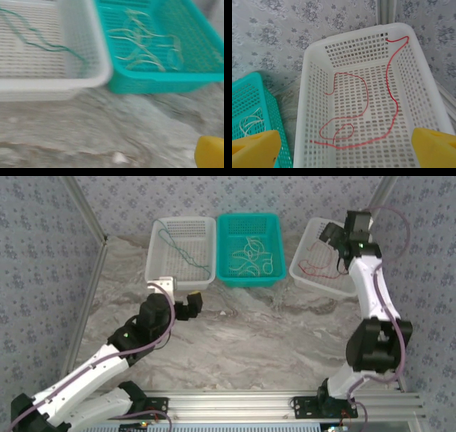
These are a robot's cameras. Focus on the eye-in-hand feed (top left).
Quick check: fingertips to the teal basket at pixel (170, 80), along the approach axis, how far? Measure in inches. 8.5 in.
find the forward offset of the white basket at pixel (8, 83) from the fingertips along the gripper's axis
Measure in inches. 6.0 in.
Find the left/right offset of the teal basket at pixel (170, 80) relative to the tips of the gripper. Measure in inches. Right by 4.9 in.
